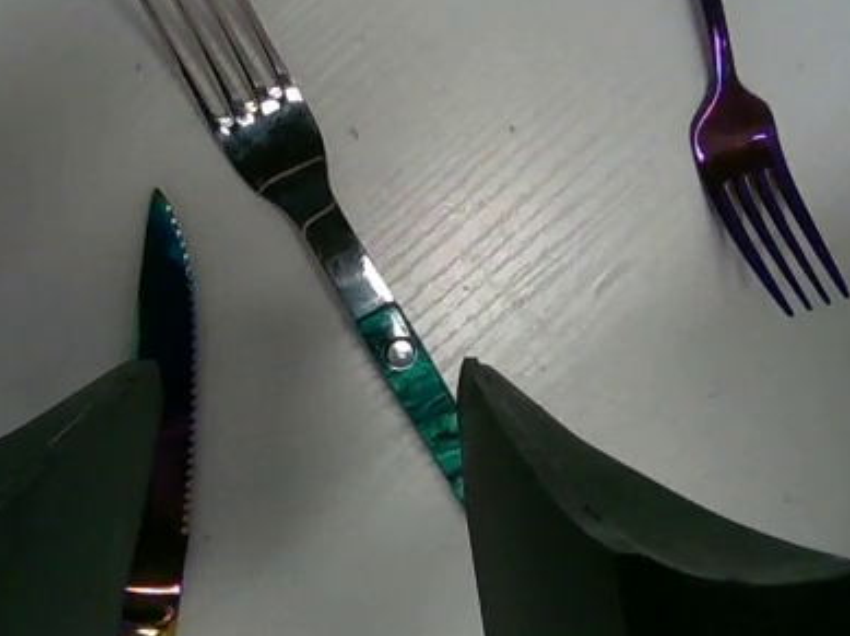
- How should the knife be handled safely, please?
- Please hold it by its handle and keep clear of the serrated edge and pointed tip.
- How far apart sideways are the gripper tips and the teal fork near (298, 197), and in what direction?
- Best guess: 5 mm left.
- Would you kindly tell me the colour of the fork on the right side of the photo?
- It is a shiny metallic purple.
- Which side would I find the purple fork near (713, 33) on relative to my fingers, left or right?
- From what I can see, right.
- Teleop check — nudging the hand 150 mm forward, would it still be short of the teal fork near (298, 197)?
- No.
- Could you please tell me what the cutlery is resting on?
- The cutlery is resting on a pale surface with a faint wood-grain texture.
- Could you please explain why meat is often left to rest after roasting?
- Resting helps the meat keep more of its juices when it is carved.
